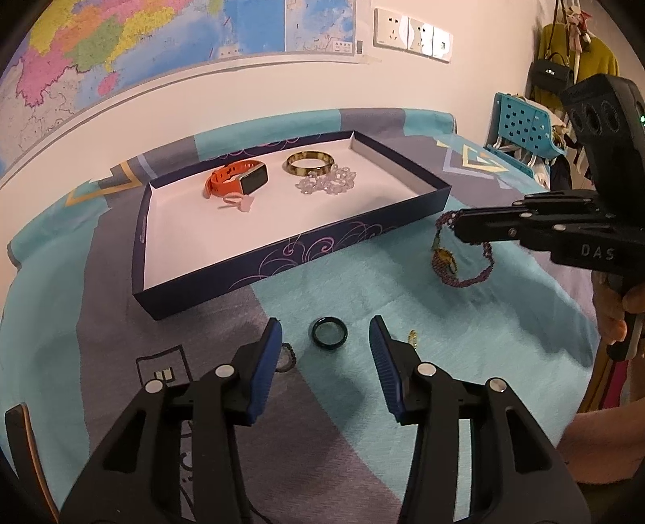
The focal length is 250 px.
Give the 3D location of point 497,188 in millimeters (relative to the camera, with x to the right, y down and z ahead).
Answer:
(265, -110, 300)

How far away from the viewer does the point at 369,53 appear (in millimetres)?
340

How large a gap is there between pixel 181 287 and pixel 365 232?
145 millimetres

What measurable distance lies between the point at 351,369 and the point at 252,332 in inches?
2.59

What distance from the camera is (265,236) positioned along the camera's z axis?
0.685 ft

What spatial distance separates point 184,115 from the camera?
0.28 meters

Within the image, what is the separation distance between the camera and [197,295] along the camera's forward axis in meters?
0.15

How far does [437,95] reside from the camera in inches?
18.66

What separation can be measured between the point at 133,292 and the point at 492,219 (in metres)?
0.23

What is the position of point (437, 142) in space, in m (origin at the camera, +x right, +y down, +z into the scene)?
(0.226, -0.236, 0.416)

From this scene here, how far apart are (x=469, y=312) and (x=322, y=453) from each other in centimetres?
13.9

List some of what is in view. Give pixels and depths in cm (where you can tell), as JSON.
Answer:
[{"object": "gold bangle", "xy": [311, 163]}, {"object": "orange watch", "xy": [238, 181], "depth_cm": 23.4}, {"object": "navy tray", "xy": [282, 258], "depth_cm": 17.3}, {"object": "blue chair", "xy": [524, 125]}, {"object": "clear bead bracelet", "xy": [327, 184]}, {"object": "dark green ring", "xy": [329, 344]}]

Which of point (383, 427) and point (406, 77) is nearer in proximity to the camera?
point (383, 427)

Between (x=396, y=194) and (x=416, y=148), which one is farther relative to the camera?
(x=416, y=148)

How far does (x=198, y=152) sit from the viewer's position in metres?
0.31

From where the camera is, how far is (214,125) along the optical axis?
31.4 cm

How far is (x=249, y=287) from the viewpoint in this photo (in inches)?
6.80

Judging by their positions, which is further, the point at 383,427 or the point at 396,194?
the point at 396,194
